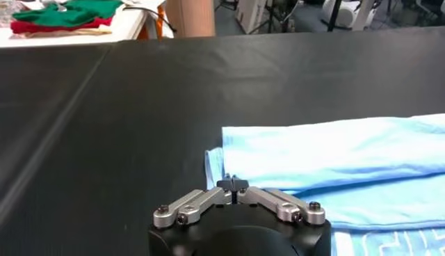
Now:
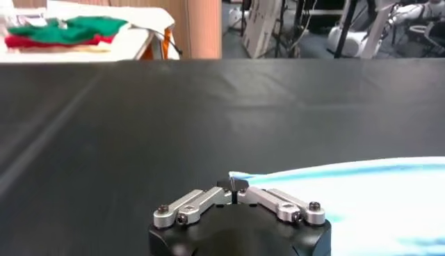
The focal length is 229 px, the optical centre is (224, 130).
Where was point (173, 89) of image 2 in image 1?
[171, 66]
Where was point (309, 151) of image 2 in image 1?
[292, 113]
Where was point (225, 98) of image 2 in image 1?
[218, 72]
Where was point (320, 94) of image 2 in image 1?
[306, 64]
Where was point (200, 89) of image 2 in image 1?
[195, 65]
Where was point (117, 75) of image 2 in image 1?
[118, 56]
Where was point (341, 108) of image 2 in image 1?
[324, 76]
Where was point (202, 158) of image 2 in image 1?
[200, 123]
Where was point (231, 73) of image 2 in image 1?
[223, 49]
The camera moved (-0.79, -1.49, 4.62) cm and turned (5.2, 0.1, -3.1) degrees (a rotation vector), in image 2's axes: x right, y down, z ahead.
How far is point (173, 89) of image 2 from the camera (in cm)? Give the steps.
Same point in image 1: (171, 66)
Lens distortion: small
With the camera's turn undone = (171, 66) rotated by (-5.2, -0.1, 3.1) degrees = (175, 85)
Shift in y = 85 − 89 = -4 px, too small to triangulate
Estimated depth ≈ 37.0 cm
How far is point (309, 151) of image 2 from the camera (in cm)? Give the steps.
Same point in image 1: (292, 113)
Lens distortion: small
With the camera's turn undone = (292, 113) rotated by (-5.2, -0.1, 3.1) degrees = (292, 137)
Shift in x = 292 − 309 = -17 px
Pixels from centre = 292 − 224 = 68 px
Depth = (focal length × move right − pixels from centre × move ahead) / shift = (229 × (-0.79) − 68 × 4.62) / (-17) = (-180.91 − 314.16) / (-17) = -495.07 / (-17) = 29.1 cm
